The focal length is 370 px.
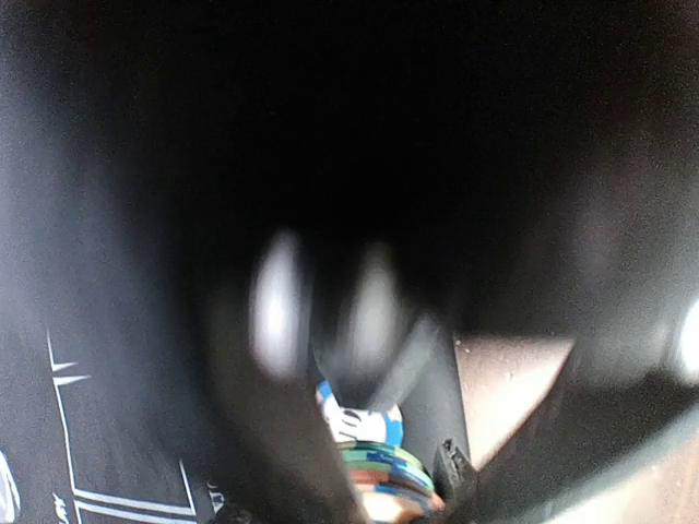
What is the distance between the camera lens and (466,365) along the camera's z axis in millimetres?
146

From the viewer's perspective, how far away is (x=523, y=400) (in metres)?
0.138

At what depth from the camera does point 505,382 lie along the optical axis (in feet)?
0.464

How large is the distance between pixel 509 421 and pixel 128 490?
194 millimetres

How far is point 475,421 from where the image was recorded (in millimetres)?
139

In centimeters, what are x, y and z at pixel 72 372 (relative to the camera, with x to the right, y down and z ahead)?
(-16.6, 5.8, 16.3)

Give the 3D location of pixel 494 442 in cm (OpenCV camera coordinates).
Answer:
(5.6, 7.1, 13.6)

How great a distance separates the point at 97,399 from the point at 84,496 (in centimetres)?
6.7

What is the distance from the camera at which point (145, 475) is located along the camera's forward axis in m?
0.146

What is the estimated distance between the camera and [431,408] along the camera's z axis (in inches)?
5.29

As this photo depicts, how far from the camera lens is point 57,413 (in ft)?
0.524

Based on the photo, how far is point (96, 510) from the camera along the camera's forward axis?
14.4cm

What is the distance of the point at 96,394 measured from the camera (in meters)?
0.159

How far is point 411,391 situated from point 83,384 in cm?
17.8

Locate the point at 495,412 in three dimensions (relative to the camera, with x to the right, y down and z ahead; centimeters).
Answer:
(5.7, 5.8, 13.9)

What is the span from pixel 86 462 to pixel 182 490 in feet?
0.236
